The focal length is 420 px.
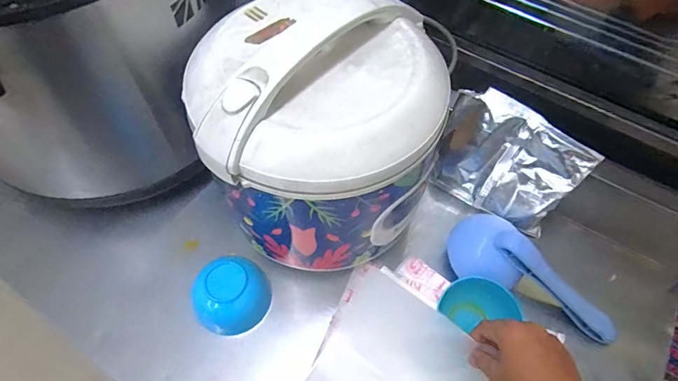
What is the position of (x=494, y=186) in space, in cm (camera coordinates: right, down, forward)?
(19.7, -0.5, 53.9)

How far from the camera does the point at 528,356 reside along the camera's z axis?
1.151 feet

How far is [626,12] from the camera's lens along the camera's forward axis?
1.773ft

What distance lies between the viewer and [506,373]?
1.158 ft

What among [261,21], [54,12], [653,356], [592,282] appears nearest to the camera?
[54,12]

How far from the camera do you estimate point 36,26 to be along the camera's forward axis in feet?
1.103

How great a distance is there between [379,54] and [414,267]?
0.264 metres

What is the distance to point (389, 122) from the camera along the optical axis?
353 millimetres

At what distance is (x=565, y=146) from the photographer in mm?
483

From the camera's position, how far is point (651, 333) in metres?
0.482

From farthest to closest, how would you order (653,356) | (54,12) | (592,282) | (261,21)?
(592,282) → (653,356) → (261,21) → (54,12)

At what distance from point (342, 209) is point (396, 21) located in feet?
0.653

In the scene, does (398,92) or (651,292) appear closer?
(398,92)

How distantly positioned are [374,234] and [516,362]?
17.2 centimetres

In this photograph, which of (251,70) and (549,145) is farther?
(549,145)

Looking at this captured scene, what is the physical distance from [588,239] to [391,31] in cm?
36.8

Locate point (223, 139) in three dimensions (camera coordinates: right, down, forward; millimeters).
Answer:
(-93, -41, 341)

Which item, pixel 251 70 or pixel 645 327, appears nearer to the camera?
pixel 251 70

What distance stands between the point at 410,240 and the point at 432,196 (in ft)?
0.226

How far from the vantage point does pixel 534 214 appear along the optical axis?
0.518 metres

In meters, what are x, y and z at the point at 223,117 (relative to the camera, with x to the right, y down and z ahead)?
(-0.092, -0.058, 0.338)

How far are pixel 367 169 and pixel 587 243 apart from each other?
363 mm

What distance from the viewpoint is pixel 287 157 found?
34.4cm
